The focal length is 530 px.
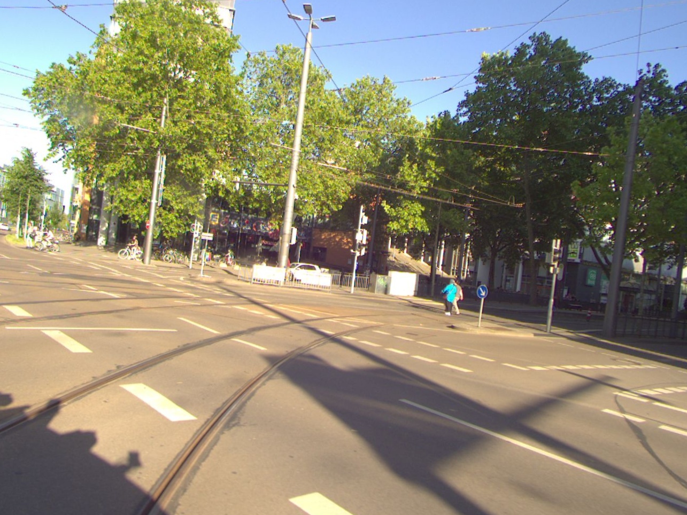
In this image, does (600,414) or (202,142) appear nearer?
(600,414)

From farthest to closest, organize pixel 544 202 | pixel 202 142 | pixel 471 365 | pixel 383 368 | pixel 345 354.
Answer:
pixel 544 202
pixel 202 142
pixel 471 365
pixel 345 354
pixel 383 368

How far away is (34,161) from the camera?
42994 mm

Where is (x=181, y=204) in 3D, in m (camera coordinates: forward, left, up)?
(44.88, 14.02, 4.39)

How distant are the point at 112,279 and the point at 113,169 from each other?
21510 mm

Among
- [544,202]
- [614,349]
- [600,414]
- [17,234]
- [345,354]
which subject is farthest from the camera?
[17,234]

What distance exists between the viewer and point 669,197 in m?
24.0

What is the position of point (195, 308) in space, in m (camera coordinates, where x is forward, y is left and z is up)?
(13.26, 3.78, -1.26)

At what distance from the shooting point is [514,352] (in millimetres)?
13132

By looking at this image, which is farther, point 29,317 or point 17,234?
point 17,234

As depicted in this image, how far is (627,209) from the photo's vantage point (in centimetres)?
2230

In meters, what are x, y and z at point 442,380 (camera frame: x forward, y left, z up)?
(8.12, -1.51, -1.81)

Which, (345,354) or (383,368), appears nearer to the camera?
(383,368)

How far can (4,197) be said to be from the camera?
59159 mm

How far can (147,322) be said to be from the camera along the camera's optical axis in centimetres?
969

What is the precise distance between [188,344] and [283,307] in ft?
28.6

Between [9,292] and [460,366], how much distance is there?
32.4ft

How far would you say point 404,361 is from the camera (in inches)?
370

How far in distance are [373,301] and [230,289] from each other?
821cm

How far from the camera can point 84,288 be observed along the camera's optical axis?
583 inches

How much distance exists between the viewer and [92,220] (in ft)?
208

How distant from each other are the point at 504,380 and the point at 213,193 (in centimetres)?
3878

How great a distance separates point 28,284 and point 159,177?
81.8ft
